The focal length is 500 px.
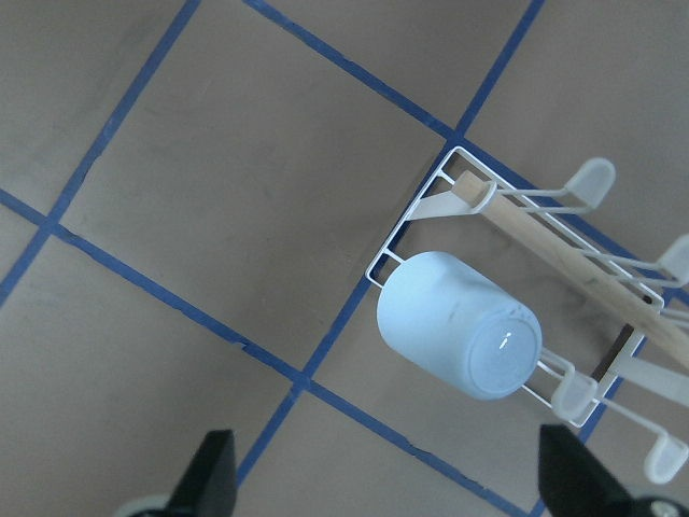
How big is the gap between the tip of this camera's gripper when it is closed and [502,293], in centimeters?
14.2

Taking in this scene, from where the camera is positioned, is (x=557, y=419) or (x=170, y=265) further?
(x=557, y=419)

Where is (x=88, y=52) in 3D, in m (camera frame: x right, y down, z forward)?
(-0.203, -0.163, 0.394)

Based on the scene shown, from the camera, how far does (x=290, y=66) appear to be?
1.338 feet

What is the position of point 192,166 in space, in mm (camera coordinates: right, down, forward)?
(-124, -74, 403)

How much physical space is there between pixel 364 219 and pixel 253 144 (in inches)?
4.28

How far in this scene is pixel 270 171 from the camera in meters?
0.409

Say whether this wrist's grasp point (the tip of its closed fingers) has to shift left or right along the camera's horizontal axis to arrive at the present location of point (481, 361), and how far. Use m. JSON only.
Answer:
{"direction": "right", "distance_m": 0.060}

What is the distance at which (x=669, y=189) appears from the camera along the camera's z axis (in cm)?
43.8

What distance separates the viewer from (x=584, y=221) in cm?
43.2

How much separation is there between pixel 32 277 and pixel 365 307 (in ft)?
0.873

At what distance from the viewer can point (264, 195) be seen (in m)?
0.409

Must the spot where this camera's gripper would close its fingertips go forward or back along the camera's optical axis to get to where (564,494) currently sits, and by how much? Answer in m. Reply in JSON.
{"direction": "back", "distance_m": 0.031}

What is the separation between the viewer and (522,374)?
0.273 m

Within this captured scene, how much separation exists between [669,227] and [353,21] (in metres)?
0.326

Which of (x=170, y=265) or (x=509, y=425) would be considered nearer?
(x=170, y=265)

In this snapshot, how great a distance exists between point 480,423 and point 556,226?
17.9 cm

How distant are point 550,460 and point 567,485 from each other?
11mm

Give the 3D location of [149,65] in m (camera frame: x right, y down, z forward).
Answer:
(-0.157, -0.154, 0.398)

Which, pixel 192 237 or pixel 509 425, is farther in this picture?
pixel 509 425

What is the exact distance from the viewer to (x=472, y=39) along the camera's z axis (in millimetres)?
420

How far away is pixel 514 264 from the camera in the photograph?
1.403 ft

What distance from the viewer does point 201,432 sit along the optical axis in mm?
410

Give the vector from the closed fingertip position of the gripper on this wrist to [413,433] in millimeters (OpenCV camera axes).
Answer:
(45, 91, 265)

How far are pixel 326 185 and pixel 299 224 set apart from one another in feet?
0.128
